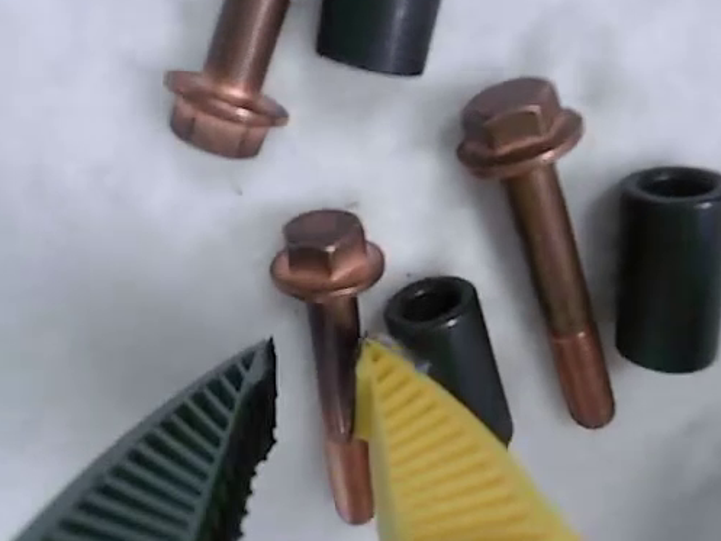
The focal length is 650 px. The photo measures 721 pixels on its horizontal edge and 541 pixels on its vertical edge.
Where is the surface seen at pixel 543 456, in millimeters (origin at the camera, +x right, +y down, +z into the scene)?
(42, 43, 155)

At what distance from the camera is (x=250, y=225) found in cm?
12.7

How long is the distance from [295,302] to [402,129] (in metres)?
0.041

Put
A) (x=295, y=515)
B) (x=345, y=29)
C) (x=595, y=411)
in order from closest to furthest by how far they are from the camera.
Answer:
(x=345, y=29)
(x=595, y=411)
(x=295, y=515)

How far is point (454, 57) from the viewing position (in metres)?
0.115

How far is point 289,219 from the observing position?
0.415 feet

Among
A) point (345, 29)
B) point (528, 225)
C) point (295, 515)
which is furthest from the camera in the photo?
point (295, 515)

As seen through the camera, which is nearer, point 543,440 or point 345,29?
point 345,29

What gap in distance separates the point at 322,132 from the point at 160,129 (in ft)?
0.098

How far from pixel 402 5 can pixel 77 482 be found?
0.272 ft

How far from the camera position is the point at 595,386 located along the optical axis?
13.7 centimetres

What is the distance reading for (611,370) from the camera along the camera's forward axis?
145 millimetres

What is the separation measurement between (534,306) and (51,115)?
101 mm

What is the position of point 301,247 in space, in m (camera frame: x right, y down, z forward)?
(-0.010, -0.004, 0.113)

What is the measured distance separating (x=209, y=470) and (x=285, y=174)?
5.6 cm

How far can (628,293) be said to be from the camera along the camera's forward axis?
0.123 m

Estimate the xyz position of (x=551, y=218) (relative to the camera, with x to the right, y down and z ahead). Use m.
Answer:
(0.033, -0.009, 0.117)

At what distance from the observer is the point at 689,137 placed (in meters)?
0.123

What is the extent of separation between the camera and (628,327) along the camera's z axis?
0.126 m

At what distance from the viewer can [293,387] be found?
0.144m

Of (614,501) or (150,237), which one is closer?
(150,237)

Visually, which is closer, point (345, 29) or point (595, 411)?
point (345, 29)

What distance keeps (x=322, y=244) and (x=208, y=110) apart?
29 millimetres
